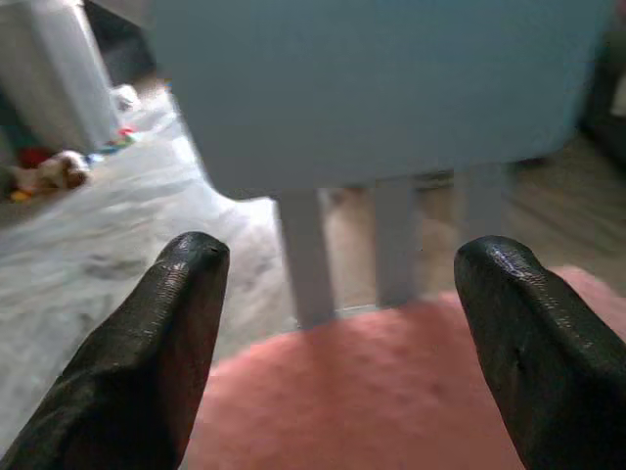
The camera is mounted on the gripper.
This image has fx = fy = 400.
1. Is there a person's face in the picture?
No, there is no face in view.
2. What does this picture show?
Two black gripper fingers point toward a blue-grey panel on upright slats, with a soft pink surface below it and a pale floor with some small colourful items in the background.
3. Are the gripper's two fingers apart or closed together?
The two fingers are apart.
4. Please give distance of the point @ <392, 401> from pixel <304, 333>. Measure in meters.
0.112
